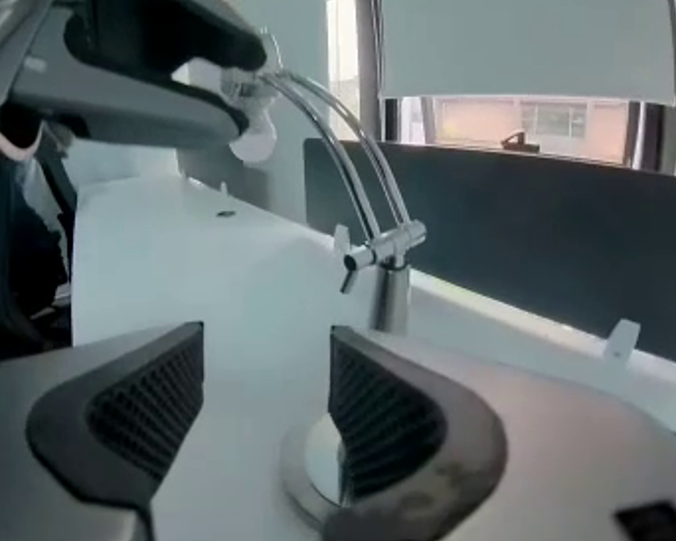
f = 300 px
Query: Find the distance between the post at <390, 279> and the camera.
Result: 190 millimetres.
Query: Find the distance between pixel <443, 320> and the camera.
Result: 516 millimetres.
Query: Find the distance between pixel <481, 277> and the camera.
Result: 517 millimetres.
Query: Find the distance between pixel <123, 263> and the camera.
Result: 609 millimetres.
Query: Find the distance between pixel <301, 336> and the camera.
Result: 469 millimetres.
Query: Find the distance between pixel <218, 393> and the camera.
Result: 362 millimetres.
